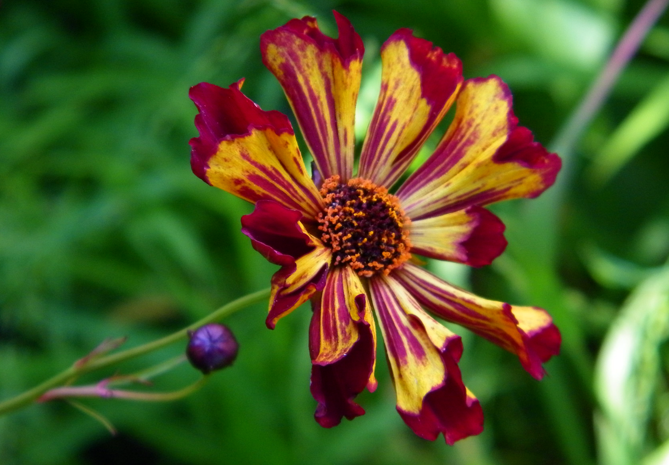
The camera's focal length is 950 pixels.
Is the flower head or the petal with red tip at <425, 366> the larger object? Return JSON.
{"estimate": "flower head"}
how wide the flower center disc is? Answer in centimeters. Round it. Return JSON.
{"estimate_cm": 1}
